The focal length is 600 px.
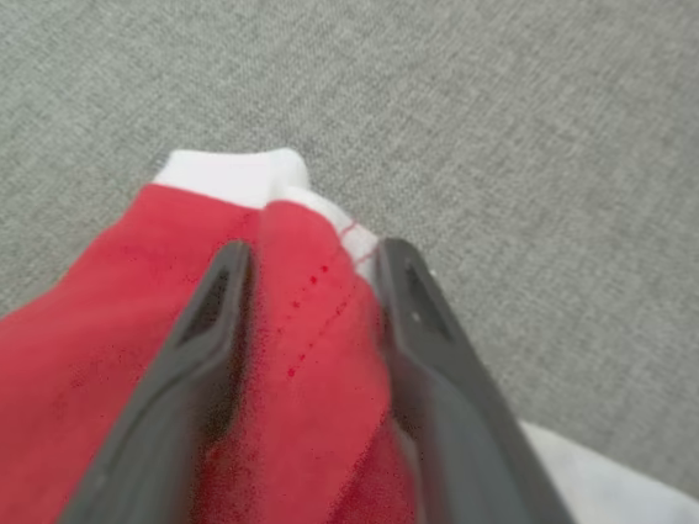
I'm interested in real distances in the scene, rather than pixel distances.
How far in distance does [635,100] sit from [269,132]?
76mm

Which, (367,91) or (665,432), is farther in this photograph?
(367,91)

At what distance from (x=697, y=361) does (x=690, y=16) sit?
0.252 ft

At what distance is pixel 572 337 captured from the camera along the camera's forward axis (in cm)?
10.9

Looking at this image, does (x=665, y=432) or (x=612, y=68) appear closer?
(x=665, y=432)

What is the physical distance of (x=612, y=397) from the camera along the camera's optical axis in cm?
10.5

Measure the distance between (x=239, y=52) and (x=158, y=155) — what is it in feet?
0.10

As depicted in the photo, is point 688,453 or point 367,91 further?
point 367,91

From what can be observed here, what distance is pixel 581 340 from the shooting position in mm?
108

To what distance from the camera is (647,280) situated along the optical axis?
112mm

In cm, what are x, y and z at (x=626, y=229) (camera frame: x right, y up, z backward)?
(5.3, 0.6, -11.5)

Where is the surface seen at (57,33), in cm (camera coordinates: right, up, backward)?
(-7.2, 5.7, -14.0)

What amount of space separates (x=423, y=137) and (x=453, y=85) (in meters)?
0.01

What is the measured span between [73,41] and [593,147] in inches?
4.81

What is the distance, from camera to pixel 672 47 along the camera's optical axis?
129 mm

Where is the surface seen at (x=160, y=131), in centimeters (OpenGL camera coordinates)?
(-4.1, 2.9, -12.7)

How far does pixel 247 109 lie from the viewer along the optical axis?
127 mm

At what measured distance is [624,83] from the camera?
0.13 meters

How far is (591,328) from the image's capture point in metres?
0.11

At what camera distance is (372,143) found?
0.12 m
